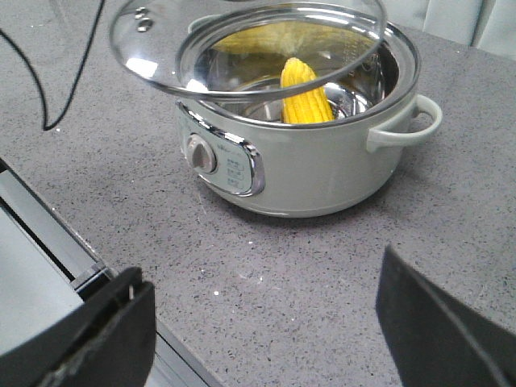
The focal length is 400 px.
Input: Going to the knob and then back again, does the gripper move leftward first, in the camera's view?
Output: Yes
Input: If tape were laid horizontally from the left edge of the picture, which would it reach only using more tape, the knob or the yellow corn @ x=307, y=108?
Output: The yellow corn
